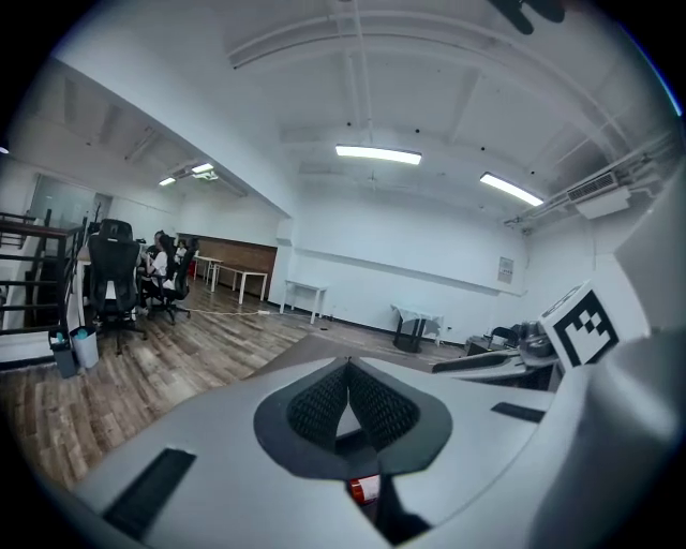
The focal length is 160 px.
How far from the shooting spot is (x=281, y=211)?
3.311 m

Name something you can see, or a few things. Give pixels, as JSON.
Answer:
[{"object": "bottle", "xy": [362, 489]}]

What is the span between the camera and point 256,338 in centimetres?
211.4

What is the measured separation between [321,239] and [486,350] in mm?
3793

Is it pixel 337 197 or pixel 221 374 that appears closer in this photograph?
pixel 221 374

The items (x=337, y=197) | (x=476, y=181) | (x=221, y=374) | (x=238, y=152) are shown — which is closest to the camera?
(x=221, y=374)

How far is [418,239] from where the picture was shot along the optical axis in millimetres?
3419

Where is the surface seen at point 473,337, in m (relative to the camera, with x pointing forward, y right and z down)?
(3.162, 3.044, 1.483)

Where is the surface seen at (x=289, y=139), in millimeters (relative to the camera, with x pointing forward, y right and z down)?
(2497, -1079, -2614)

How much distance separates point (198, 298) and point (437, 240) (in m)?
5.475

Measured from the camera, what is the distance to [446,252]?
332.3cm

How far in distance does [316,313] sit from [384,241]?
2337 millimetres

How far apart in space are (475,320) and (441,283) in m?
1.316

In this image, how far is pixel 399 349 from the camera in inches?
113.78

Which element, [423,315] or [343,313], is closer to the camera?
[423,315]

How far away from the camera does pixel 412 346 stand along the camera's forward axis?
3.052 meters

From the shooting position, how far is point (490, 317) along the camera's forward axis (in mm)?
3161

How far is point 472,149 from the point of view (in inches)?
75.00
